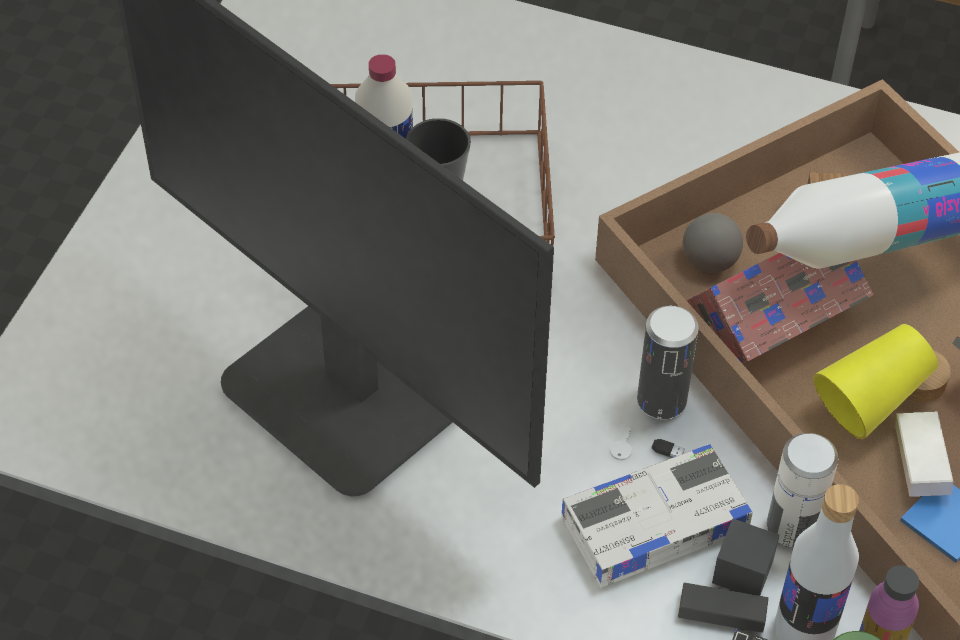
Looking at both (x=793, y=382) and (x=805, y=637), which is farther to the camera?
(x=793, y=382)

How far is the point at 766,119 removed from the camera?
2.314 metres

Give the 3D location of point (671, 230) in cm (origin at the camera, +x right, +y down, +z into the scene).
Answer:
(21.8, -10.2, 220.1)

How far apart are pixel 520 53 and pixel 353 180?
69.8 cm

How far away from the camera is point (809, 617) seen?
1818 millimetres

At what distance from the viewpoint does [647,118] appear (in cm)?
231.3

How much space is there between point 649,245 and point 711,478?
33.9 cm

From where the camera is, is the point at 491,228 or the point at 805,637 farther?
the point at 805,637

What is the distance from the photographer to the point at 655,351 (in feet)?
6.410

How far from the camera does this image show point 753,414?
6.548 ft

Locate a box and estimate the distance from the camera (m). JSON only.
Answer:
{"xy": [654, 515], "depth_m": 1.927}

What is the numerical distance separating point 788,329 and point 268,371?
1.814 feet

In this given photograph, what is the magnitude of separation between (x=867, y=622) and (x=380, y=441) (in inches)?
20.85

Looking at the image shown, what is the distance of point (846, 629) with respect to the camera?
1889 mm

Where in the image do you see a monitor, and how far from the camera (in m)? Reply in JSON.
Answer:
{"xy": [345, 254], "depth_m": 1.833}

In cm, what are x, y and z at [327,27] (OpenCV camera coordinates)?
(-19.0, -36.4, 240.5)

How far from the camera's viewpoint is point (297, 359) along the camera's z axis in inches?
81.67

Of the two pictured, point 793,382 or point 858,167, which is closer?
point 793,382

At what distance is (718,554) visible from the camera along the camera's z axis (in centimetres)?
188.4
